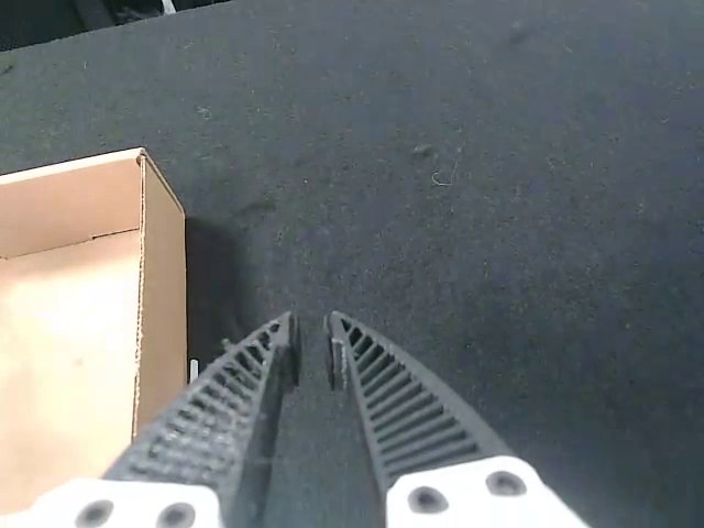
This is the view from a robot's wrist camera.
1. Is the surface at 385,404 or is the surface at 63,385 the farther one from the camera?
the surface at 63,385
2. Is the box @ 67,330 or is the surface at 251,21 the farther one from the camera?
the surface at 251,21
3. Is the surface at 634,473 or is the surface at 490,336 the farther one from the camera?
the surface at 490,336
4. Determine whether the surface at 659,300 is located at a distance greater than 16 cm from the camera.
yes
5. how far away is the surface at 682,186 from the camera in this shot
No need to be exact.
about 28 cm
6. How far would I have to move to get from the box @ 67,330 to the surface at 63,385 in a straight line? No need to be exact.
about 3 cm
